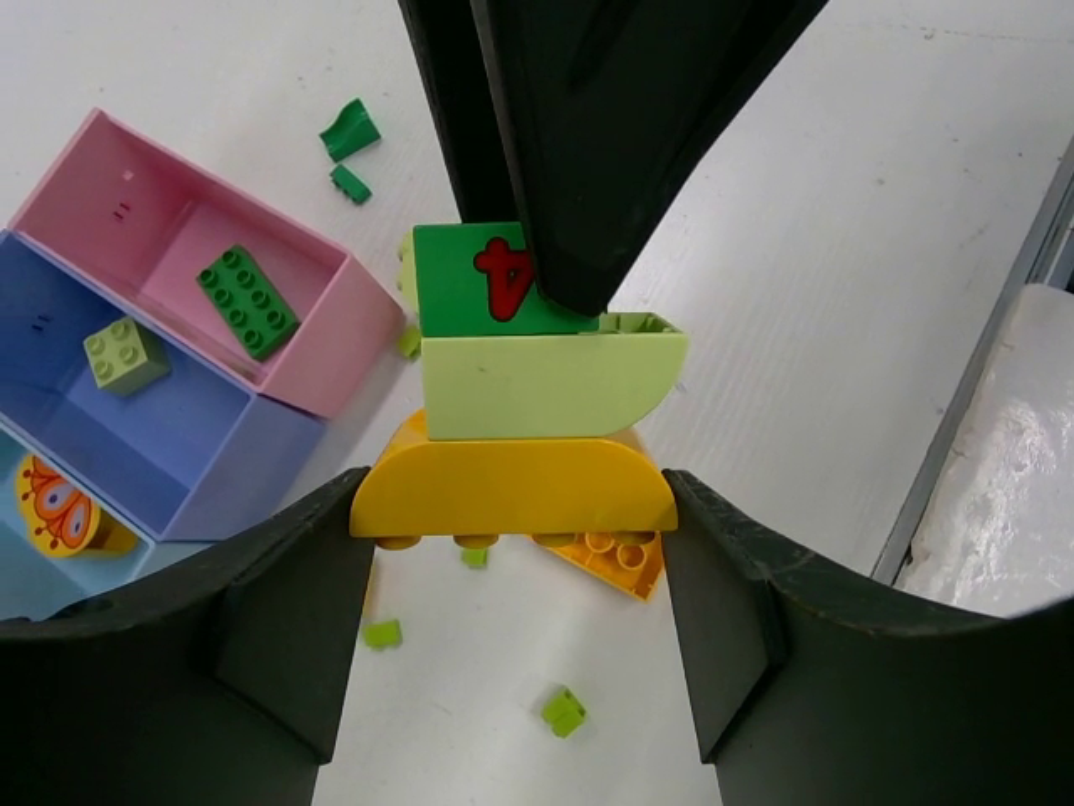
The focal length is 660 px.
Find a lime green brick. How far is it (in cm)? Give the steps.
Pixel: (125, 353)
Edges: (110, 326), (140, 386)
Apparent size = sqrt((140 - 110)**2 + (386 - 326)**2) = 67 px
Physical size ~ 3.5 cm
Depth = focal length * physical size / apparent size = 660 * 3.5 / 67 = 34.5 cm
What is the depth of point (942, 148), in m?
0.33
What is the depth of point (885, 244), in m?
0.33
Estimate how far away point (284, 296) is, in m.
0.37
